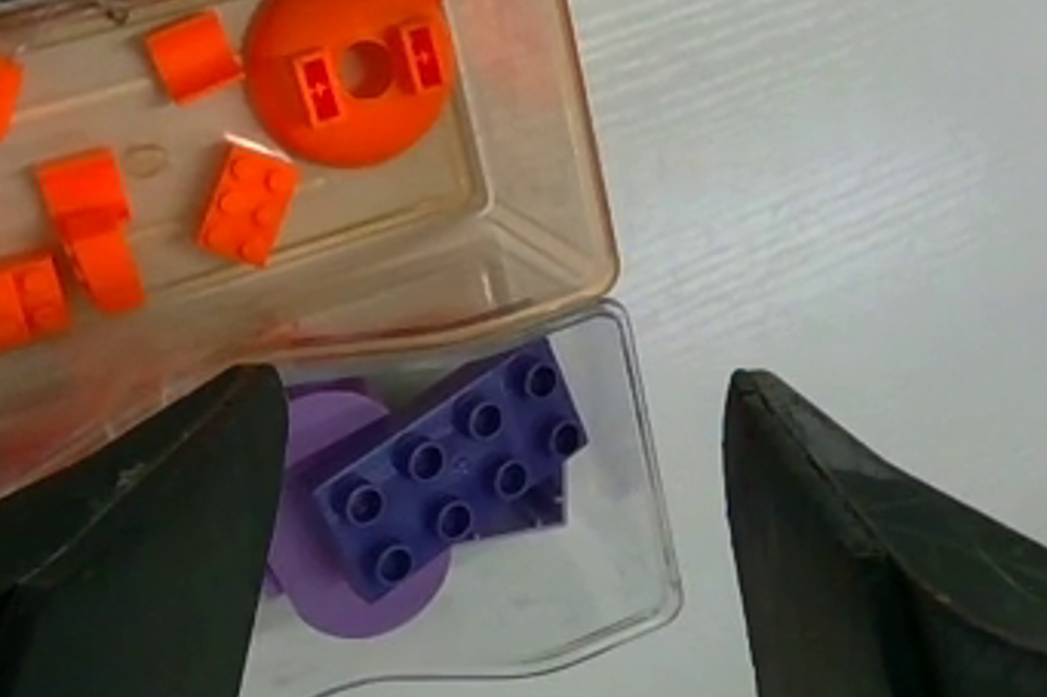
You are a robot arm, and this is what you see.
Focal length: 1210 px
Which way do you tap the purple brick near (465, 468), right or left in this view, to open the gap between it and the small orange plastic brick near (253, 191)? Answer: right
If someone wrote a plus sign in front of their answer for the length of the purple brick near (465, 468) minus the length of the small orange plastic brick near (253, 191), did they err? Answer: no
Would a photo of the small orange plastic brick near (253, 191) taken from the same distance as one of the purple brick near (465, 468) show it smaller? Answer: yes
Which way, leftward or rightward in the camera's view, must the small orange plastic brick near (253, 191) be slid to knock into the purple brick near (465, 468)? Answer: rightward
